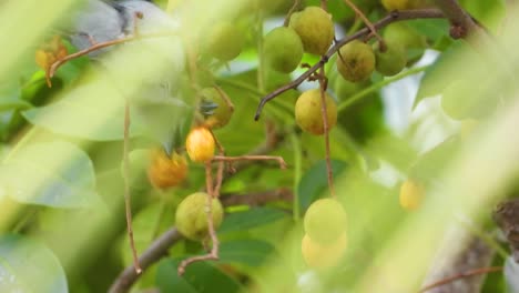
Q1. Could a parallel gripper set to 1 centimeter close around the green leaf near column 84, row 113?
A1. no

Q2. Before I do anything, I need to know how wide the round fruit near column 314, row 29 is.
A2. 1.9 centimeters

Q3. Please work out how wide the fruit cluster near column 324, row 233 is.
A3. 1.7 centimeters

